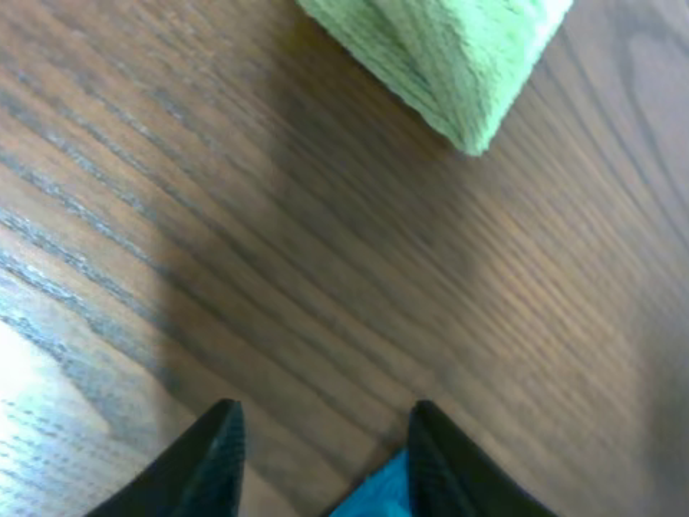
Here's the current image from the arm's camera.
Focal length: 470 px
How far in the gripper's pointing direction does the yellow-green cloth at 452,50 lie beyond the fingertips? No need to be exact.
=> 0.08 m
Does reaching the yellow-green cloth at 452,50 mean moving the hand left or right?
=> right
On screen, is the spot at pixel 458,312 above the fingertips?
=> yes
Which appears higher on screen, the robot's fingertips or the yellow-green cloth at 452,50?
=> the yellow-green cloth at 452,50
